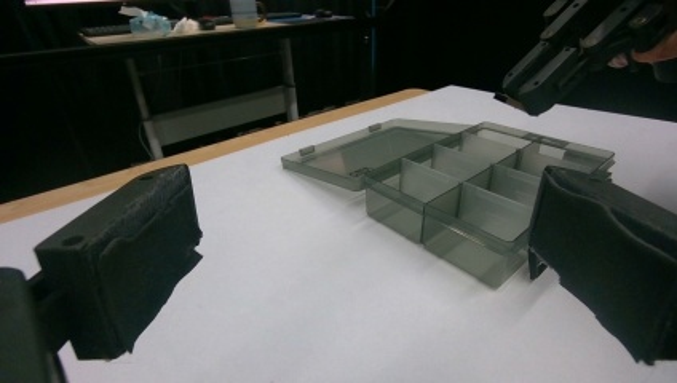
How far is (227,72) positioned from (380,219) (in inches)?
77.14

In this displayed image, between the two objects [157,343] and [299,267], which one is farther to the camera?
[299,267]

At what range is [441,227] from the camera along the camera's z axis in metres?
0.249

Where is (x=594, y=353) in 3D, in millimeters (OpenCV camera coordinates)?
(141, 89, 189)

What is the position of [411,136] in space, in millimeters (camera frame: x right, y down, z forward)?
(101, -78, 486)

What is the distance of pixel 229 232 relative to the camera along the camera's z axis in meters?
0.304

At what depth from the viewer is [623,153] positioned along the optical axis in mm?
418

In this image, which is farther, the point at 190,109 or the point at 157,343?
the point at 190,109

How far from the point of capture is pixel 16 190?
1.447 meters

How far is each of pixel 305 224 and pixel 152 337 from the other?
5.67 inches

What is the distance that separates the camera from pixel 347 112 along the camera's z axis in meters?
0.650

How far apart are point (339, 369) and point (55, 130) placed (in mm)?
1743

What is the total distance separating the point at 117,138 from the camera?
1707 mm

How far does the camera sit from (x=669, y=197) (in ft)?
1.068

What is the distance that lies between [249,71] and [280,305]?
206.4cm

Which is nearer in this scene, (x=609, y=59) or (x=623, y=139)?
(x=609, y=59)

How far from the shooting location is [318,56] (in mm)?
2209

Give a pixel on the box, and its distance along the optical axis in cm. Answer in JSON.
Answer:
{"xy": [470, 192], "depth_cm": 27.2}
